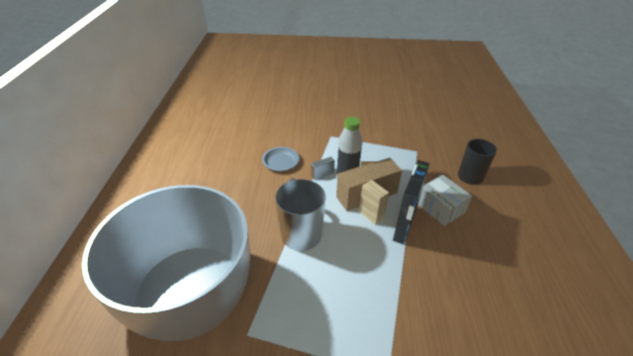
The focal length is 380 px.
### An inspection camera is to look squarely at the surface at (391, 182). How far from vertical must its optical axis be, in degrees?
90°.

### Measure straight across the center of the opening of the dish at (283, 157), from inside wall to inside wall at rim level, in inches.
3.0 in.

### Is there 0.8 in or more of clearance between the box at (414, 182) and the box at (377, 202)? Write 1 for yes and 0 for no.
1

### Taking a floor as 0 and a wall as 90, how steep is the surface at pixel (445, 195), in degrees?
0°.

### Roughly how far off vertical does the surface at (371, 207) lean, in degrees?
0°.

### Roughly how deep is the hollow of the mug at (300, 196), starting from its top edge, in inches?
3.9 in.

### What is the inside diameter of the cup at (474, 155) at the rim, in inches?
2.1 in.

